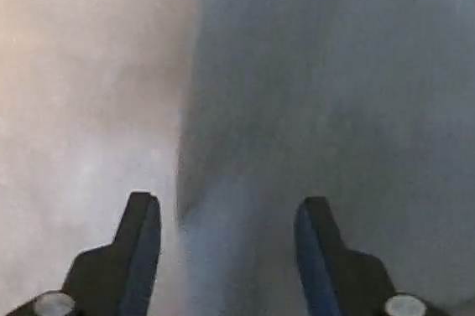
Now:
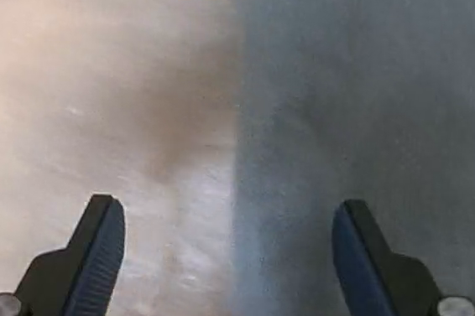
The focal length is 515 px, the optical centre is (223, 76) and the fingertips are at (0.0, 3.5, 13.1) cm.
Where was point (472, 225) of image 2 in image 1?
[408, 231]
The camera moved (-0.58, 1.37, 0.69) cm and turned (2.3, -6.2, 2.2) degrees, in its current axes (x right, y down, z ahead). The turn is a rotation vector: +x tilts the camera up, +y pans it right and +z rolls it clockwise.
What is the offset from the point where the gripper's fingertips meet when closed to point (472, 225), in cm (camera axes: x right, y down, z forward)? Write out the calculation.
Match in image 1: (408, 231)
Lens distortion: too large to triangulate
Depth by eye: about 14.7 cm
Right of the camera: about 8.0 cm
Down from the camera: about 4.8 cm
Offset = (right, down, depth) - fingertips = (8.0, 4.8, 14.7) - (0.0, 3.5, 13.1) = (8.0, 1.3, 1.6) cm
If I closed now, would that point be between the fingertips? no
